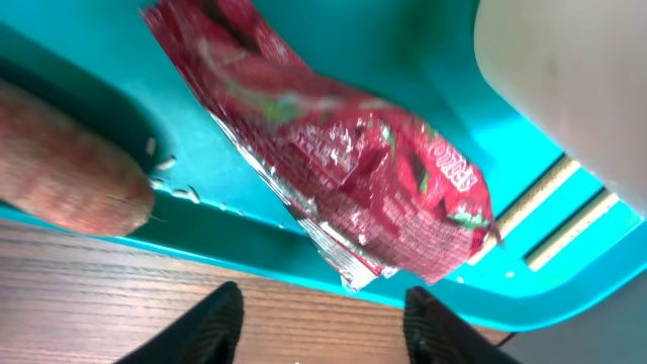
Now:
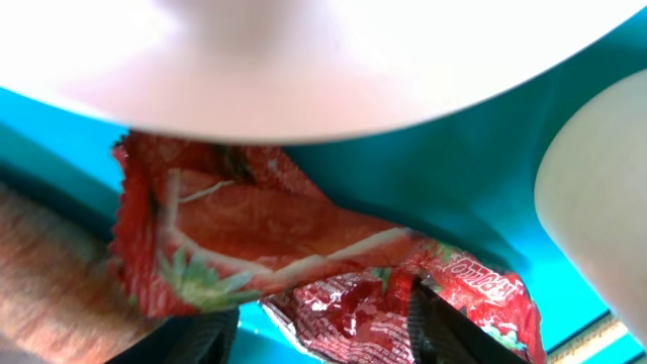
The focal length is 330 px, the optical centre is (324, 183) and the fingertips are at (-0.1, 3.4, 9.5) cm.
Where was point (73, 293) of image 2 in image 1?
[62, 157]
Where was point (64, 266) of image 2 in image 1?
[48, 131]
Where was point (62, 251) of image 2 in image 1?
[42, 119]
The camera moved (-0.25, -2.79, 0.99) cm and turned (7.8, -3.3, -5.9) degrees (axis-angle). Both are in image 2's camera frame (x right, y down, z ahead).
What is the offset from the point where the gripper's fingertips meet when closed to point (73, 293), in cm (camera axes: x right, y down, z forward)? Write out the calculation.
Same point in image 1: (62, 157)
Lens distortion: small
Corrected for the turn = (62, 157) rotated by (-7.8, 3.3, 5.9) degrees = (95, 178)
Shift in y = 178 - 293 = -115 px
Pixels from centre = 178 - 183 = -5 px
Depth = (focal length * move down - pixels from centre * move ahead) / shift = (330 * (-2.79) - (-5) * 0.99) / (-115) = (-920.7 - (-4.95)) / (-115) = -915.75 / (-115) = 8.0 cm
Right of the camera = (x - centre x) * depth / focal length = (73 - 324) * 8.0 / 330 = -6.1 cm
Down from the camera = (y - centre y) * depth / focal length = (293 - 183) * 8.0 / 330 = 2.7 cm
Offset = (right, down, depth) - fingertips = (-6.1, 2.7, 8.0) - (-0.1, 3.4, 9.5) = (-6.0, -0.7, -1.5) cm
Is that point where the fingertips would close? no
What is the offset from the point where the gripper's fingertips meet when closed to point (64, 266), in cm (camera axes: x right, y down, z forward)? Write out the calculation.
Same point in image 1: (48, 131)
Lens distortion: small
Corrected for the turn = (48, 131) rotated by (-7.8, 3.3, 5.9) degrees = (87, 152)
Shift in y = 152 - 266 = -114 px
Pixels from centre = 152 - 183 = -31 px
Depth = (focal length * move down - pixels from centre * move ahead) / shift = (330 * (-2.79) - (-31) * 0.99) / (-114) = (-920.7 - (-30.69)) / (-114) = -890.01 / (-114) = 7.8 cm
Right of the camera ~ -6.3 cm
Down from the camera ~ 2.0 cm
Offset = (right, down, depth) - fingertips = (-6.3, 2.0, 7.8) - (-0.1, 3.4, 9.5) = (-6.2, -1.4, -1.7) cm
Is that point where the fingertips would close? no
